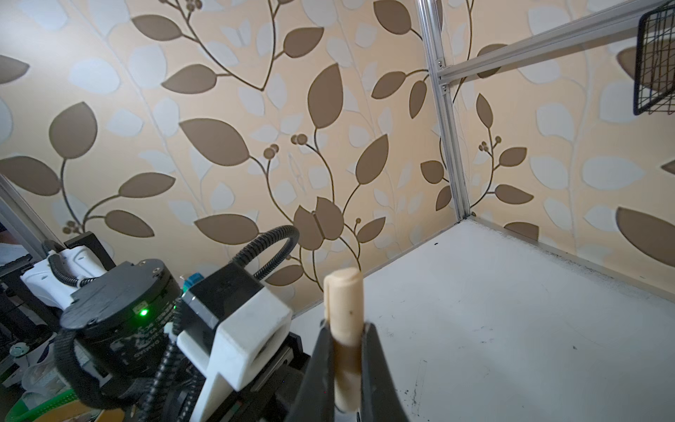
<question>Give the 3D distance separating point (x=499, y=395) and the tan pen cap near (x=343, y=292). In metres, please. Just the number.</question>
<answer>0.433</answer>
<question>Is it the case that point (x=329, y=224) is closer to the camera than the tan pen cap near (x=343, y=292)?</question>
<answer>No</answer>
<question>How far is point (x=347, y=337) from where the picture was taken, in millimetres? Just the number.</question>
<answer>85</answer>
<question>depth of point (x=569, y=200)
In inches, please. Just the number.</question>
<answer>19.7</answer>
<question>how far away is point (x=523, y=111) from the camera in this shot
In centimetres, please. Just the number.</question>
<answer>51.7</answer>
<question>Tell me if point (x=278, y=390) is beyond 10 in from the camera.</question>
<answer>No</answer>
